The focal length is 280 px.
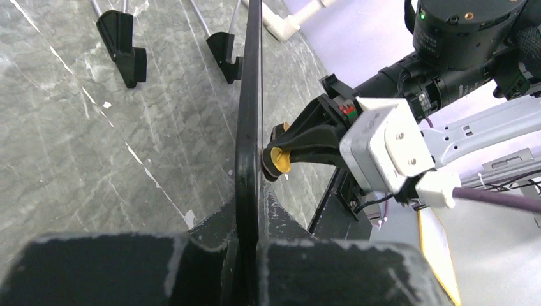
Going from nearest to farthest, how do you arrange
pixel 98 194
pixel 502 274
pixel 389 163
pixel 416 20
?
1. pixel 389 163
2. pixel 416 20
3. pixel 98 194
4. pixel 502 274

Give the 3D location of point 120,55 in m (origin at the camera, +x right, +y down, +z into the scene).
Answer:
(-0.142, -0.095, 0.259)

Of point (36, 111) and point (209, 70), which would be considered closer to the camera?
point (36, 111)

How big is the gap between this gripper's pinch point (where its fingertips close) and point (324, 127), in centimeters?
10.4

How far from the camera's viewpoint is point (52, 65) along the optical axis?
0.223 m

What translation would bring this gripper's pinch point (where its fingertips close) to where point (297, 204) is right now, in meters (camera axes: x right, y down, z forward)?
(0.046, 0.054, 0.246)

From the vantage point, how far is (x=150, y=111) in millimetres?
275

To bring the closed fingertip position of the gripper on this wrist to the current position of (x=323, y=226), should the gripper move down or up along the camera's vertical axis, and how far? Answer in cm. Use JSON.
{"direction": "down", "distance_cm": 9.2}

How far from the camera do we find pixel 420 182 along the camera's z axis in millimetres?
166

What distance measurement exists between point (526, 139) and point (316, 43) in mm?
580

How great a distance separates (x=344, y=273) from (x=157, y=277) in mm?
21

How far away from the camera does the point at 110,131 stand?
0.778ft

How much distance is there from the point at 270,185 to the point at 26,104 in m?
0.253

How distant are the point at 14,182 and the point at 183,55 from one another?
8.95 inches

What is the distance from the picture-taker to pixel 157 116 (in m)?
0.279

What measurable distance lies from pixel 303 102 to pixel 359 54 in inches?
11.63

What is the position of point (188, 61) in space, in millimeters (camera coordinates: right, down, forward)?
(-102, -118, 346)

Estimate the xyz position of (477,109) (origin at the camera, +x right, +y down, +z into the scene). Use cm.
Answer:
(50.5, -10.9, 66.3)

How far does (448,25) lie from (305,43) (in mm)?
562

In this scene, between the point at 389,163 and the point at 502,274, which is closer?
the point at 389,163

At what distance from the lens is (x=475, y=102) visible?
65.9 centimetres

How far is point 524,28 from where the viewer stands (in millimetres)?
187

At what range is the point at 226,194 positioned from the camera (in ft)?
1.006

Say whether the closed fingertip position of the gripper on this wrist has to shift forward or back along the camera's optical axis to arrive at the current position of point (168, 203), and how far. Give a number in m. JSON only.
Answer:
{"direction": "forward", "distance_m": 0.101}

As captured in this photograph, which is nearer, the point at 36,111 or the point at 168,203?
the point at 36,111

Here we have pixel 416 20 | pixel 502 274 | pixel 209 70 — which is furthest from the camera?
pixel 502 274

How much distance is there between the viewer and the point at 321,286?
3.1 centimetres
